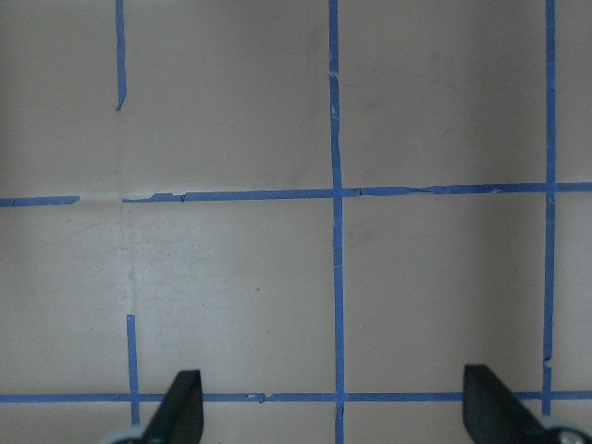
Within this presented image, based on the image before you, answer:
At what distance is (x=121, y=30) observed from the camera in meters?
0.490

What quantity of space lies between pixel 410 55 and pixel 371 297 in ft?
0.903

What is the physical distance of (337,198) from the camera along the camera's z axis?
492 mm

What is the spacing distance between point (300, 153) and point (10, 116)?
0.344 m

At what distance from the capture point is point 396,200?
489 millimetres

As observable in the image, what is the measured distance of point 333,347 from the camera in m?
0.504

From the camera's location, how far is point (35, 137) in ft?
1.652

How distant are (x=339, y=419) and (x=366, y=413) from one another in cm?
3.4

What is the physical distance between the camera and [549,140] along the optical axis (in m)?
0.476

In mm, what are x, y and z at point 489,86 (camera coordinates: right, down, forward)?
(212, -150, 475)

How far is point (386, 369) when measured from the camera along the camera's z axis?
1.651 feet

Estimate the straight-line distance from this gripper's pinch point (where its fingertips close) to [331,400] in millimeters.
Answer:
383

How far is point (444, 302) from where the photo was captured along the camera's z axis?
0.495 meters

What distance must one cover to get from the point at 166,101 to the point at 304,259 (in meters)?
0.242

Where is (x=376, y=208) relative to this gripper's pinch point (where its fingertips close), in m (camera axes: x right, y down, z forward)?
(0.078, -0.073, 0.331)

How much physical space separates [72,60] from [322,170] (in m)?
0.315

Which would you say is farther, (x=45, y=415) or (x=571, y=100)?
(x=45, y=415)

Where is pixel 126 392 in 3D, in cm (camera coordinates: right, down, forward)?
(-20.8, 20.7, 52.0)

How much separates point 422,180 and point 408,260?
0.092 metres

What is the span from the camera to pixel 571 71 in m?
0.470

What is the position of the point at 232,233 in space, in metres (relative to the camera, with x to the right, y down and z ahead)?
(-0.076, 0.013, 0.501)

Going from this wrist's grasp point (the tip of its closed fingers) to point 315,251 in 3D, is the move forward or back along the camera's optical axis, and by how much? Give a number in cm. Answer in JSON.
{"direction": "forward", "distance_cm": 33.7}

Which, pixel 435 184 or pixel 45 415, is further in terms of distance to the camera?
pixel 45 415

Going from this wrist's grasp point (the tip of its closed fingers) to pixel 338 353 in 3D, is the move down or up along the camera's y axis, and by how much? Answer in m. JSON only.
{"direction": "down", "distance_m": 0.097}
